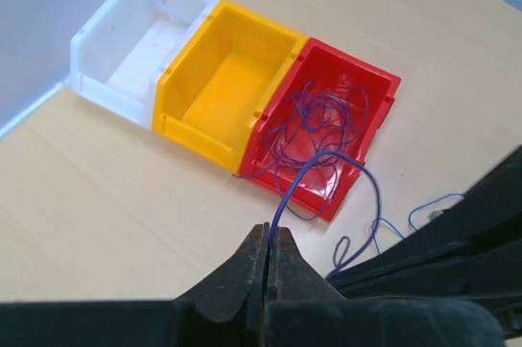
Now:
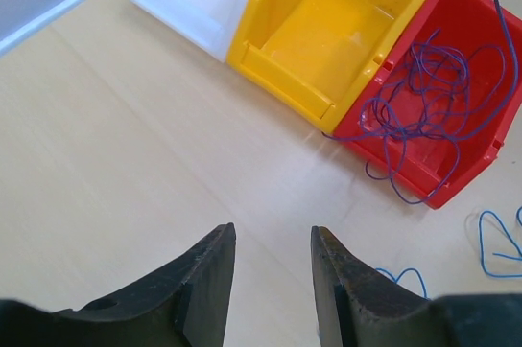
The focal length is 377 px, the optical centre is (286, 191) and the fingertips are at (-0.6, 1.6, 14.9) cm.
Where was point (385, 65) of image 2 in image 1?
[262, 117]
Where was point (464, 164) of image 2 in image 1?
[340, 182]
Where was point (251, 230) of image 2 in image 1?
[185, 257]
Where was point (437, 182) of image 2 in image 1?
[323, 199]
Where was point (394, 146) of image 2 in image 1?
[283, 176]
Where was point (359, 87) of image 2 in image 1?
[246, 136]
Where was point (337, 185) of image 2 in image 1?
[253, 214]
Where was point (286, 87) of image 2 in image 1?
[198, 144]
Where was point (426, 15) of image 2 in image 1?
[293, 75]
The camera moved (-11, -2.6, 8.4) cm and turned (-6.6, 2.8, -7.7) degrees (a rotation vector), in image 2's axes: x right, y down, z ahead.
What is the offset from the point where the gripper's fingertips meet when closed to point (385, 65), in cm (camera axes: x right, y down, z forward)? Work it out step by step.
Match in image 1: (262, 117)
Lens distortion: small
With the camera's turn undone = (262, 117) rotated by (6.6, -2.8, 7.7) degrees = (256, 66)
Disparity in x = 256 - 385 = -129 px
Pixels from centre = 256 - 286 = -30 px
Depth = (focal length * move right - pixels from centre * move ahead) / disparity = (377 * (-11) - (-30) * 8.4) / (-129) = (-4147 - (-252)) / (-129) = -3895 / (-129) = 30.2 cm
Right of the camera = (x - centre x) * depth / focal length = (385 - 286) * 30.2 / 377 = 7.9 cm
Down from the camera = (y - centre y) * depth / focal length = (65 - 191) * 30.2 / 377 = -10.1 cm
From the fingertips = (right, down, depth) - fingertips = (7.9, -10.1, 30.2) - (-0.6, 1.6, 14.9) = (8.5, -11.7, 15.3) cm
Between the fingers? no
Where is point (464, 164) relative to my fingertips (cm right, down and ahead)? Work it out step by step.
Match in image 1: (340, 182)
Lens distortion: small
With the camera's turn undone = (340, 182) rotated by (6.6, -2.8, 7.7) degrees = (325, 145)
Disparity in x = 325 - 464 = -139 px
Pixels from centre = 325 - 286 = 39 px
Depth = (focal length * move right - pixels from centre * move ahead) / disparity = (377 * (-11) - 39 * 8.4) / (-139) = (-4147 - 327.6) / (-139) = -4474.6 / (-139) = 32.2 cm
Right of the camera = (x - centre x) * depth / focal length = (464 - 286) * 32.2 / 377 = 15.2 cm
Down from the camera = (y - centre y) * depth / focal length = (164 - 191) * 32.2 / 377 = -2.3 cm
From the fingertips = (right, down, depth) - fingertips = (15.2, -2.3, 32.2) - (-0.6, 1.6, 14.9) = (15.8, -3.9, 17.3) cm
Between the fingers? no
